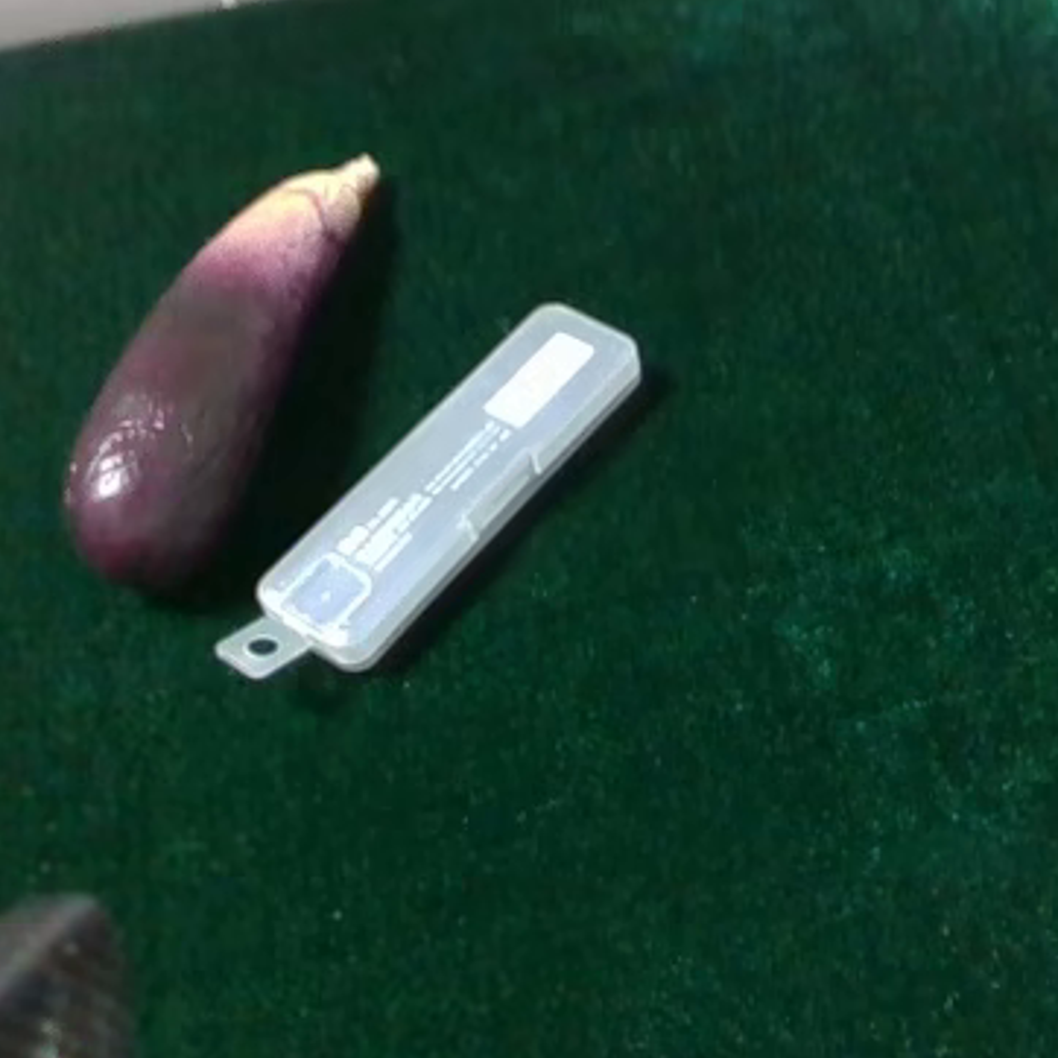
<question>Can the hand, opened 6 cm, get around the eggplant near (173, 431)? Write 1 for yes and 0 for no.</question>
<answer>1</answer>
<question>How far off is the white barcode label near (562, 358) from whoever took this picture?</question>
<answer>50.1 cm</answer>
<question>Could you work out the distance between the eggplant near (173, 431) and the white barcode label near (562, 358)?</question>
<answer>10.7 cm</answer>
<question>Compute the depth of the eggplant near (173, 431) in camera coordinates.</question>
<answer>46.2 cm</answer>
